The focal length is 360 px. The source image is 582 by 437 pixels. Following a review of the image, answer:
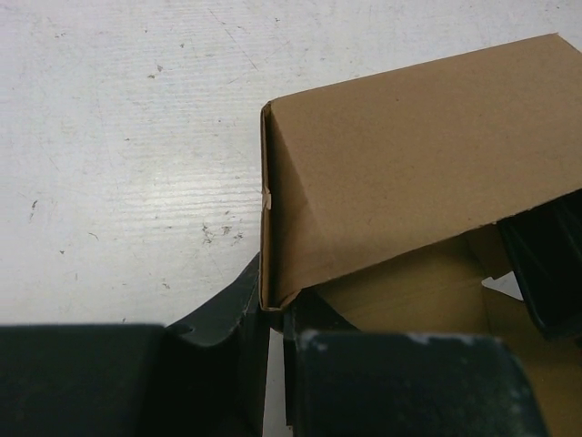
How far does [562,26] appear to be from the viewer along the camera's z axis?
0.757 feet

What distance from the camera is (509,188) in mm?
94

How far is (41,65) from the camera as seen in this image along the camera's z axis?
0.675ft

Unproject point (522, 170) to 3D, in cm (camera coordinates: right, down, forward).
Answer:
(6.3, -1.4, 9.6)

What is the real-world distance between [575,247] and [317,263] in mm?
99

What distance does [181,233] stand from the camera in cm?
20.1

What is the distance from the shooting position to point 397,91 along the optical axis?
10.9cm

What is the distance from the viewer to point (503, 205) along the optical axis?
0.302 ft

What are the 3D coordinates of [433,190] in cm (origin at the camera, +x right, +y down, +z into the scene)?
(3.8, -0.8, 9.4)

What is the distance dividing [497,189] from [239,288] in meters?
0.08

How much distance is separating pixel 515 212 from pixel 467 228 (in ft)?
0.04

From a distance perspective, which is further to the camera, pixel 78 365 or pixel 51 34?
pixel 51 34

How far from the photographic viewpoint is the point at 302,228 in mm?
93

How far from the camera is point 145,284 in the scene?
196mm

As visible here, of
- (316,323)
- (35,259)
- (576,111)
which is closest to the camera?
(316,323)

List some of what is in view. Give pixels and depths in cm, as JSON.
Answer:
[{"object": "box", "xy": [408, 155], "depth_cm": 9.9}]

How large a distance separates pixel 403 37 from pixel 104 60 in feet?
0.60

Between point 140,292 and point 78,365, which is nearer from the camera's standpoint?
point 78,365
